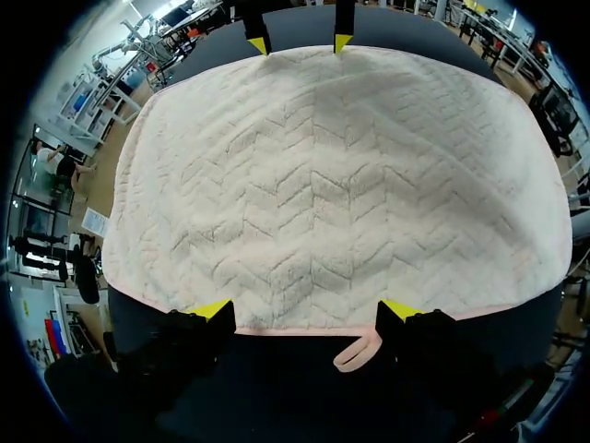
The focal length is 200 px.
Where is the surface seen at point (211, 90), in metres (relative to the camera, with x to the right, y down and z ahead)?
(-0.116, -0.175, 0.181)

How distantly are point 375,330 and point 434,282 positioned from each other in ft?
0.177

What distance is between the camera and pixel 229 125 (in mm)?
160

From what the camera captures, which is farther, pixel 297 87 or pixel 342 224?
pixel 297 87

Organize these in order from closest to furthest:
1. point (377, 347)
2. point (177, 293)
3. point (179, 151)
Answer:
1. point (377, 347)
2. point (177, 293)
3. point (179, 151)

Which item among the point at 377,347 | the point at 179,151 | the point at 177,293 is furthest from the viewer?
the point at 179,151

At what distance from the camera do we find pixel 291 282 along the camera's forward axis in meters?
0.128

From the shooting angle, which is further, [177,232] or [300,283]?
[177,232]

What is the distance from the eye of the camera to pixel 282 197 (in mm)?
140

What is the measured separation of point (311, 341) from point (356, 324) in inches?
1.33

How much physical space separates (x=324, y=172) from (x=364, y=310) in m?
0.101

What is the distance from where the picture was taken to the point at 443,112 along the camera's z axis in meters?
0.131

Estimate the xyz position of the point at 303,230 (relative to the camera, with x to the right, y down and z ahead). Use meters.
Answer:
(0.000, 0.001, 0.134)

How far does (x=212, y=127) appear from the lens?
6.46 inches

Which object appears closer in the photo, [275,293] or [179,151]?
[275,293]

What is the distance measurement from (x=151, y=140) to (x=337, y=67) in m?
0.250

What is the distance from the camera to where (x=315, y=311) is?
4.86 inches

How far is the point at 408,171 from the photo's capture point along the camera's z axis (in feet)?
0.417

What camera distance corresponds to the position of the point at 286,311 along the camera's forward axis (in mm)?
126

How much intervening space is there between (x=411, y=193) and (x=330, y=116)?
0.296 feet

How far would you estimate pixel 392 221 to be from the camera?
0.412ft

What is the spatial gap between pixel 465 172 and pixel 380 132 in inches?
3.27

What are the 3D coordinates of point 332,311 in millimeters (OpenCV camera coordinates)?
(19, 55, 122)
